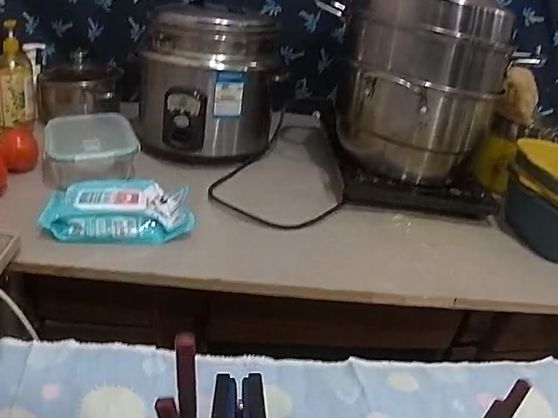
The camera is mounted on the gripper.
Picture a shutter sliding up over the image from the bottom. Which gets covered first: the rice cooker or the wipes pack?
The wipes pack.
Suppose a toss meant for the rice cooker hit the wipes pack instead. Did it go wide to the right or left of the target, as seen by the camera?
Left.
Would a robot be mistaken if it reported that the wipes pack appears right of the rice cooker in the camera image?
Yes.
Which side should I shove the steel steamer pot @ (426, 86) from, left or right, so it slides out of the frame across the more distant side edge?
Right.
